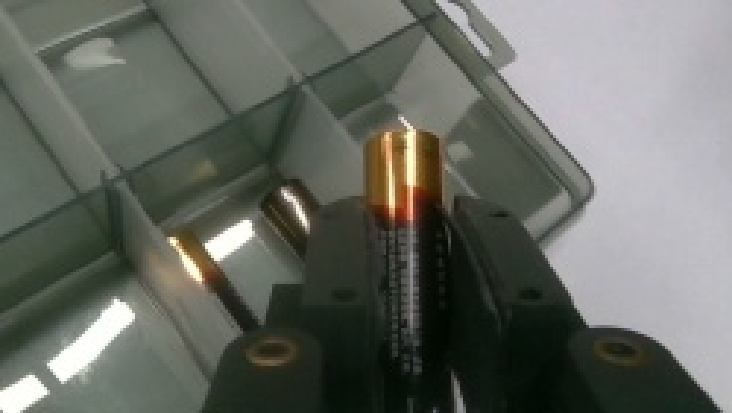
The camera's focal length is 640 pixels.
Guess how far the battery located at (402, 279) is from the lens. [cm] Use a full sentence. Answer: Judging by eye, the battery located at (402, 279) is 9.5 cm from the camera.
What distance separates point (212, 142) from the camera (cm)? Tell me briefly. Answer: Point (212, 142) appears at a camera distance of 14.2 cm.
How far is point (346, 393) from where the picture was taken (cm)? Tell me briefly. Answer: The camera's distance to point (346, 393) comes out to 7.4 cm.
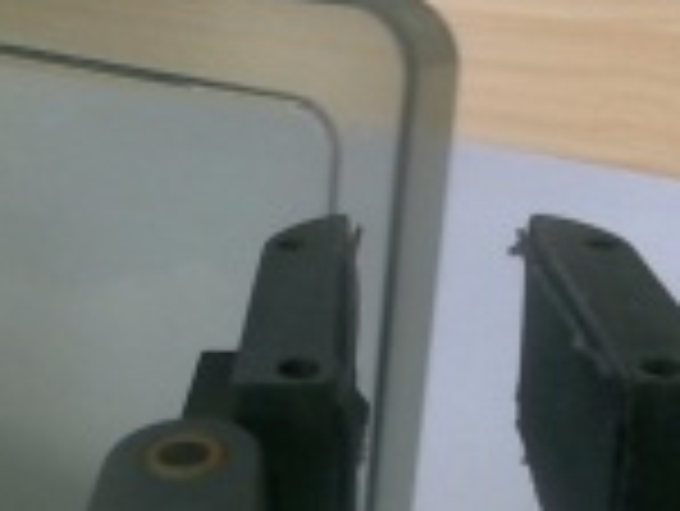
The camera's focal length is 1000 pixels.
Guess how far point (34, 93) is from the lens. [cm] Tell me briefly. Answer: Judging by eye, point (34, 93) is 15.6 cm from the camera.
What distance separates point (677, 20) from the camera (cm)? Tell me briefly. Answer: Point (677, 20) appears at a camera distance of 33.2 cm.
How far is point (57, 152) from where the picture was taken (cm)? Tell me briefly. Answer: The camera's distance to point (57, 152) comes out to 16.1 cm.
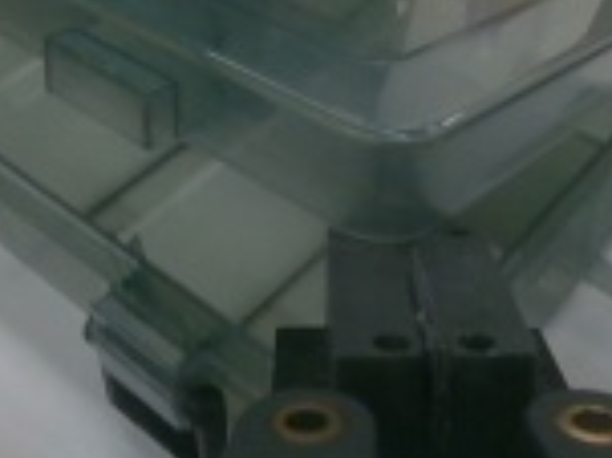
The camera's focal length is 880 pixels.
Guess how far point (249, 362) is from the lens. [cm] Tell me briefly. Answer: Judging by eye, point (249, 362) is 11.0 cm from the camera.
What distance separates point (249, 411) from the camera (cm)? Tell me briefly. Answer: Point (249, 411) appears at a camera distance of 7.2 cm.
How far is point (532, 135) from where the picture was taken (cm)? Tell me briefly. Answer: The camera's distance to point (532, 135) comes out to 10.9 cm.
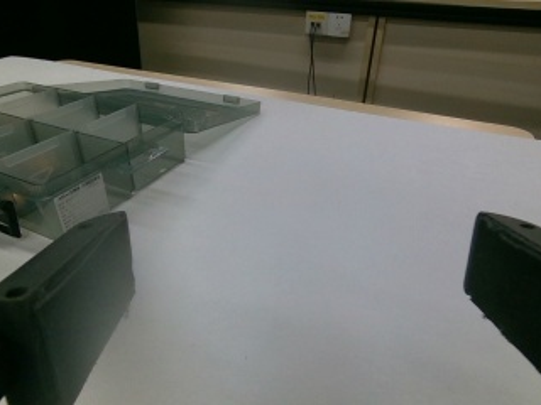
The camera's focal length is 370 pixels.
Guess how far point (293, 336) is from the lens. [cm] Tell me briefly. Answer: Judging by eye, point (293, 336) is 16.6 cm from the camera.
What distance separates point (470, 336) from the camera (cm)? Tell me briefly. Answer: Point (470, 336) appears at a camera distance of 16.8 cm.
How far is the box located at (36, 159) from where the picture was taken (cm)? Use a full sentence. Answer: The camera's distance to the box located at (36, 159) comes out to 23.2 cm.
